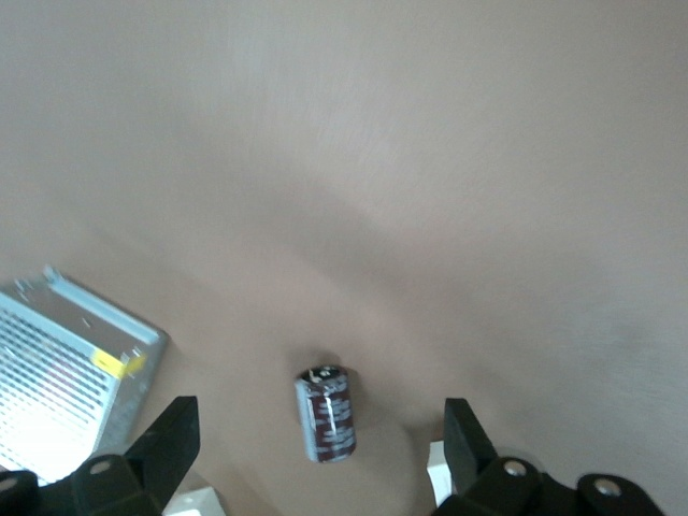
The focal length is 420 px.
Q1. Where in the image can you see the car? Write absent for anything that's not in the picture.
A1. absent

